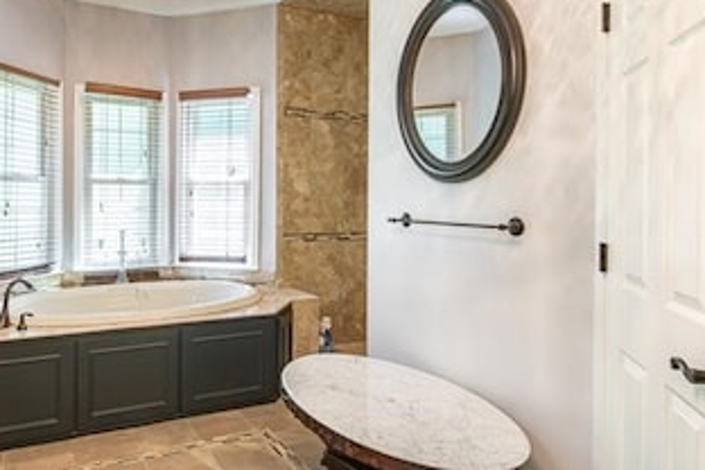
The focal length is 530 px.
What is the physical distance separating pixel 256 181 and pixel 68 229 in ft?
4.91

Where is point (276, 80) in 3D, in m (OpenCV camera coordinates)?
(-0.63, -1.23, 4.01)

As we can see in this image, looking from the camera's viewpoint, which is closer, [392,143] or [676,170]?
[676,170]

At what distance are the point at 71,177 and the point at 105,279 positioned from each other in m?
0.83

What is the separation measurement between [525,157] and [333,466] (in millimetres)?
1538

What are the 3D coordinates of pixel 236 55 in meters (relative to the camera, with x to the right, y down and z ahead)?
(-0.98, -1.47, 4.08)

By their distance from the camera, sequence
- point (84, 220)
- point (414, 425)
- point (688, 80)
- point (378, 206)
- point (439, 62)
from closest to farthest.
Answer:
point (688, 80) → point (414, 425) → point (439, 62) → point (378, 206) → point (84, 220)

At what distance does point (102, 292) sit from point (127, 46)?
197 cm

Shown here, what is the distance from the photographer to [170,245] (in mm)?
4202

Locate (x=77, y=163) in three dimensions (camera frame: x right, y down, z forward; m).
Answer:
(-2.14, -0.55, 3.71)

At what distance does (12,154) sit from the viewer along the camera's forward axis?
125 inches

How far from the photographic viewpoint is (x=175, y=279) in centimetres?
415

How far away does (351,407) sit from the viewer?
2.20 metres

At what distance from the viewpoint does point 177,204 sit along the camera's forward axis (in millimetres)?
4201

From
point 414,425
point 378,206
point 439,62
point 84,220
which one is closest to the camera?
point 414,425

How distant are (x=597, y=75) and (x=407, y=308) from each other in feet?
4.65

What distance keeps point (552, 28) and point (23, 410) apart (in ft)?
9.73

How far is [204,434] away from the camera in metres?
2.85

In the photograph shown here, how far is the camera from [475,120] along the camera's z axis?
2.36 metres

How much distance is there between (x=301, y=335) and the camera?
3.69 meters

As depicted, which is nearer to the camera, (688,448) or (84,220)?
(688,448)

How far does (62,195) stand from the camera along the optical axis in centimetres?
365

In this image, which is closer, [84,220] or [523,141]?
[523,141]
